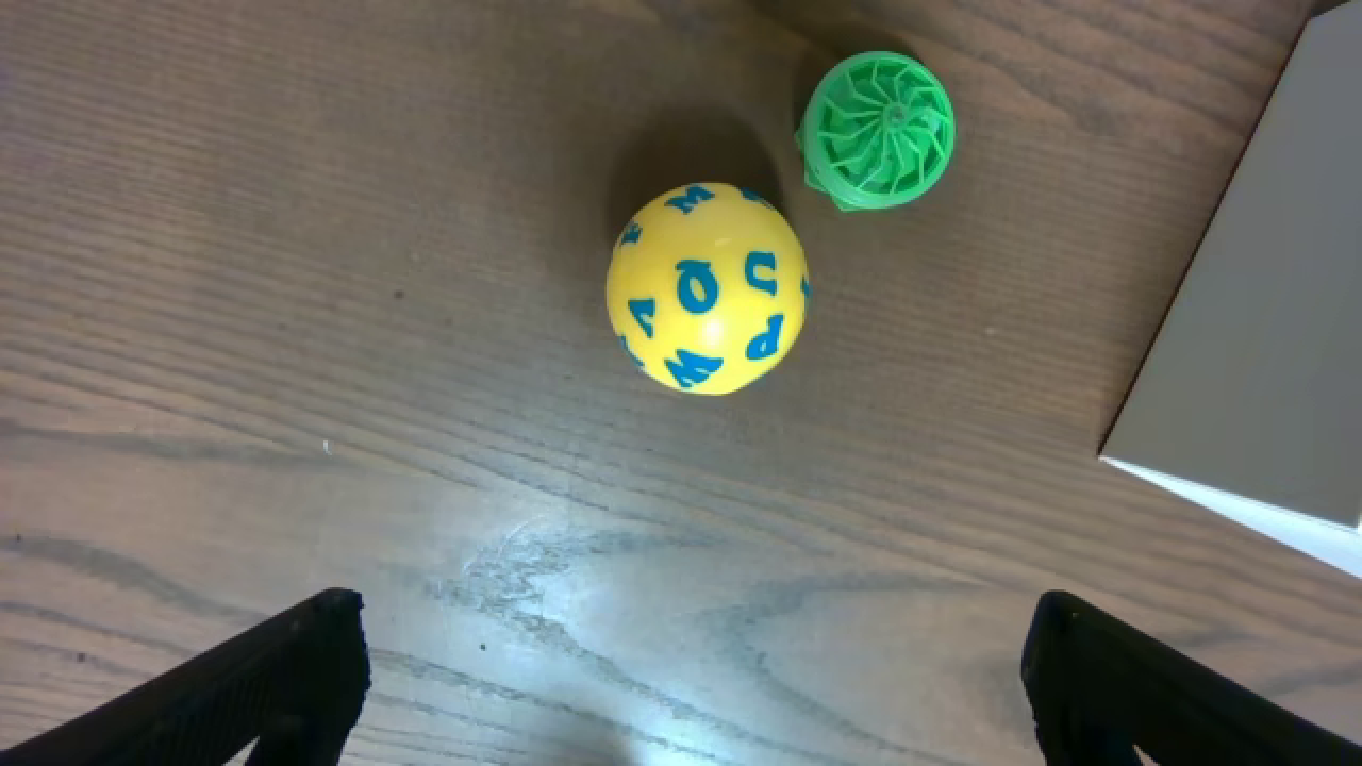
The width across the green ribbed ball works out to 5.2 cm.
The green ribbed ball sits 22.6 cm from the camera.
